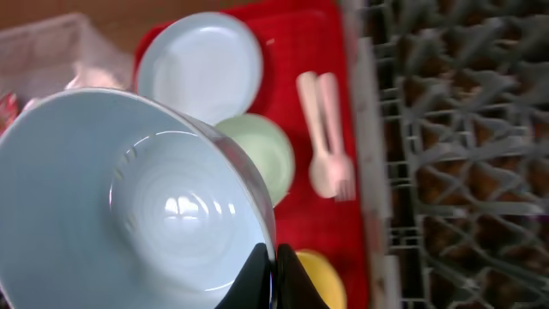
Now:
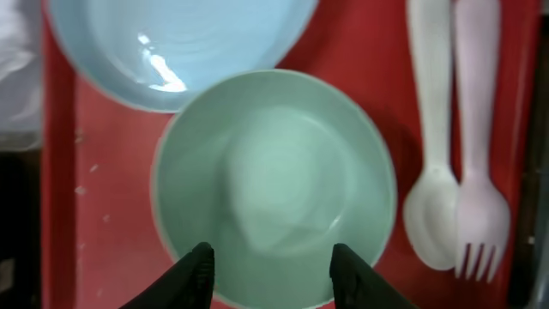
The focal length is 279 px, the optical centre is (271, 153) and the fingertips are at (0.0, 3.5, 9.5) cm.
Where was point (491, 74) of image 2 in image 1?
[336, 107]
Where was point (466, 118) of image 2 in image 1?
[330, 126]
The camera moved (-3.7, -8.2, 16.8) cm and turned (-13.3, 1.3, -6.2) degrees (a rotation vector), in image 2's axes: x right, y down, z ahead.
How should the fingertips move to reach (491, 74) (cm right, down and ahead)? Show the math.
Same point in image 1: (336, 107)
Lens distortion: small
Corrected for the turn = (336, 107) rotated by (13.3, -1.3, 6.2) degrees = (342, 45)
Parallax in x = 342 - 491 = -149 px
Pixels from centre = 342 - 271 = 71 px
Depth = (focal length * move right - pixels from centre * move ahead) / parallax = (279 * (-3.7) - 71 * 16.8) / (-149) = (-1032.3 - 1192.8) / (-149) = -2225.1 / (-149) = 14.9 cm
Right of the camera: about 11.9 cm
Down from the camera: about -4.3 cm
From the fingertips = (right, down, depth) - fingertips = (11.9, -4.3, 14.9) - (0.0, 3.5, 9.5) = (11.9, -7.8, 5.4) cm
If I closed now, would that point be between the fingertips? no
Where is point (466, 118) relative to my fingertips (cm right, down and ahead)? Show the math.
Same point in image 1: (330, 126)
Lens distortion: small
Corrected for the turn = (330, 126) rotated by (13.3, -1.3, 6.2) degrees = (332, 65)
Parallax in x = 332 - 466 = -134 px
Pixels from centre = 332 - 271 = 61 px
Depth = (focal length * move right - pixels from centre * move ahead) / parallax = (279 * (-3.7) - 61 * 16.8) / (-134) = (-1032.3 - 1024.8) / (-134) = -2057.1 / (-134) = 15.4 cm
Right of the camera = (x - centre x) * depth / focal length = (466 - 271) * 15.4 / 279 = 10.8 cm
Down from the camera = (y - centre y) * depth / focal length = (118 - 153) * 15.4 / 279 = -1.9 cm
From the fingertips = (right, down, depth) - fingertips = (10.8, -1.9, 15.4) - (0.0, 3.5, 9.5) = (10.8, -5.4, 5.9) cm
If I closed now, would that point be between the fingertips? no
